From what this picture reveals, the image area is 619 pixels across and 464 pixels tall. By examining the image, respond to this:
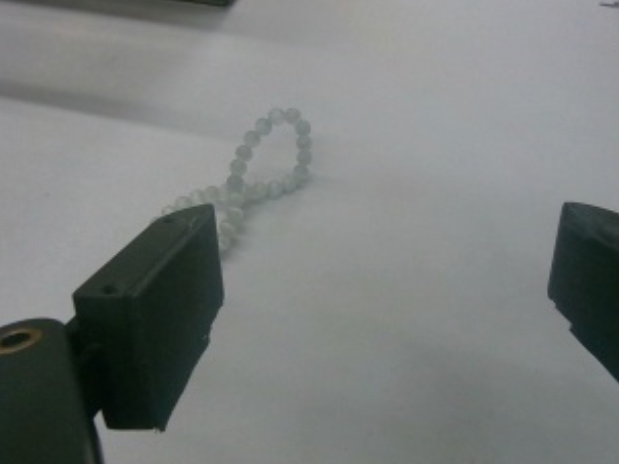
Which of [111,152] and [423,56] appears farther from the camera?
[423,56]

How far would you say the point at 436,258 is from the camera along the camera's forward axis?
6.05 inches

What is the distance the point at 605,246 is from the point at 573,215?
1.1 cm

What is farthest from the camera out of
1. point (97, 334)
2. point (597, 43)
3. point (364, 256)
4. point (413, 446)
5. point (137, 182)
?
point (597, 43)

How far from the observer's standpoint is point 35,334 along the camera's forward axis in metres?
0.069

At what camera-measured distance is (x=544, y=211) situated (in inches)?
6.31

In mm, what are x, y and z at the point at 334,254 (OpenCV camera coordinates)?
(9, 8, 158)

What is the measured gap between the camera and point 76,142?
0.648 ft

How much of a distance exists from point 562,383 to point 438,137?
4.16 inches

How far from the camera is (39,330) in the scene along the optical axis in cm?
7.0

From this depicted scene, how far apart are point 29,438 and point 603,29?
28.1 centimetres

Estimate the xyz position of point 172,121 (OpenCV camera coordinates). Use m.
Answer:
(-0.059, -0.048, 0.200)

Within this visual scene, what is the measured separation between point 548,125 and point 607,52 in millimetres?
68

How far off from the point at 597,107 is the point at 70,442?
22.3cm

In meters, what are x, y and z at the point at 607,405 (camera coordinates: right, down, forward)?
(0.088, 0.051, 0.122)

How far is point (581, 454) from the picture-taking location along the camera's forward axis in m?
0.116

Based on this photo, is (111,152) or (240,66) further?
(240,66)

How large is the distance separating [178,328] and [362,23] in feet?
0.667

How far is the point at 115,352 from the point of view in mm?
70

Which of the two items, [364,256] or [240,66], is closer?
[364,256]

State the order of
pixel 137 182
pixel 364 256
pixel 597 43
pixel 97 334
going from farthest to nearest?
pixel 597 43 > pixel 137 182 > pixel 364 256 > pixel 97 334

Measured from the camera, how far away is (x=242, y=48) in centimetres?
22.6

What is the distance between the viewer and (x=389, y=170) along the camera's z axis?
177 millimetres
